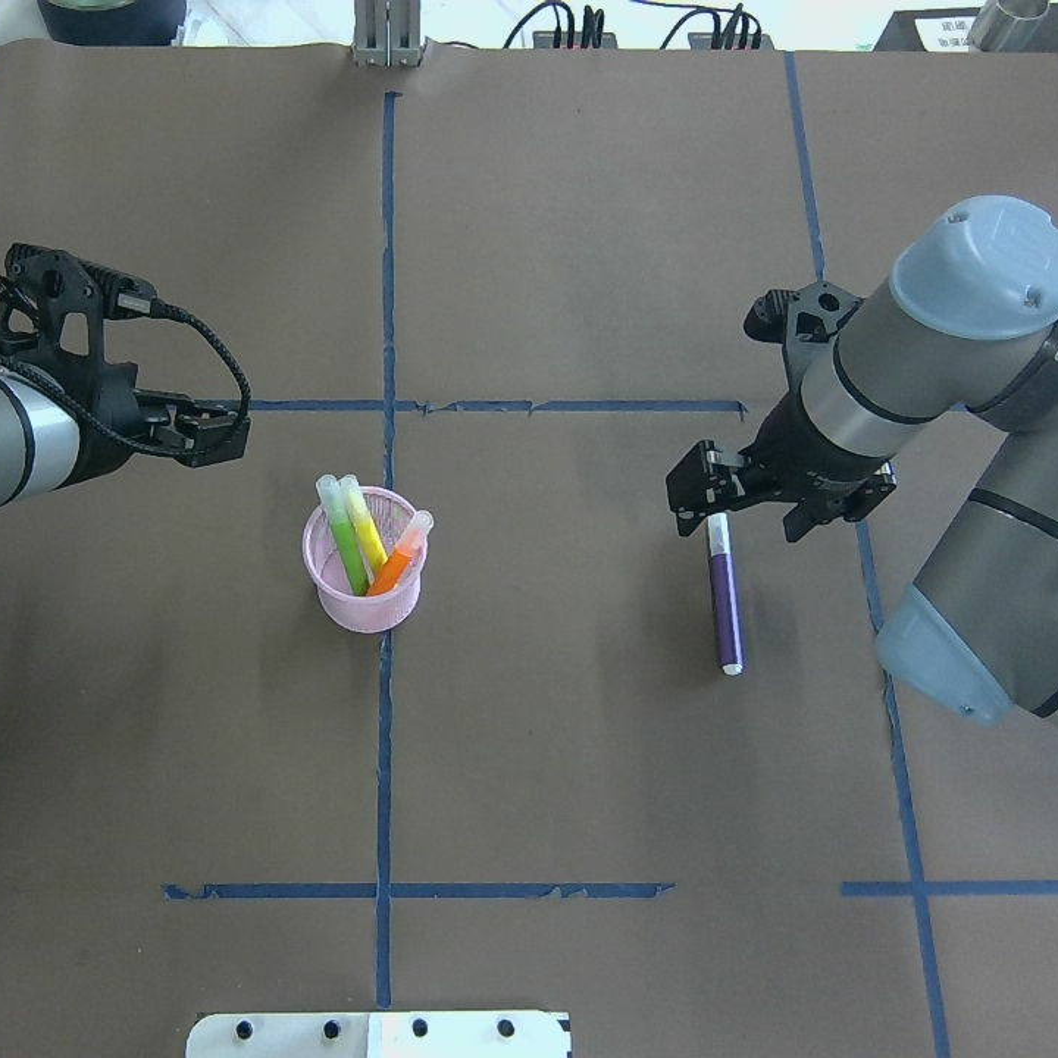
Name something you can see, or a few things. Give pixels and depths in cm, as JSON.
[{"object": "aluminium frame post", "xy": [387, 33], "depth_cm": 99.4}, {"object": "steel cup", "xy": [1001, 25], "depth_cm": 107.4}]
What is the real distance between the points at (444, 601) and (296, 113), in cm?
52.3
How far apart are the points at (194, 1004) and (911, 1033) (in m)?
0.508
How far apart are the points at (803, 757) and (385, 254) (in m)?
0.561
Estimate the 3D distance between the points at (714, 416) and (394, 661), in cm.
35.3
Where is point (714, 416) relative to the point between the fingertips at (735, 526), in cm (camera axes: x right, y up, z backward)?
1.5, 9.6, -10.5
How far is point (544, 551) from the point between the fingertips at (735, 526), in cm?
15.4
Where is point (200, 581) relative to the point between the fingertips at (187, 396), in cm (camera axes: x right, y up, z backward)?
-1.2, -13.8, -10.5
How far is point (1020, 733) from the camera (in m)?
0.800
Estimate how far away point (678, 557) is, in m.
0.853
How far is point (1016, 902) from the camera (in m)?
0.760
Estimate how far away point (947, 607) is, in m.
0.544
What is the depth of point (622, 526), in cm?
85.8
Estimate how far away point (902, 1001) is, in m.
0.734
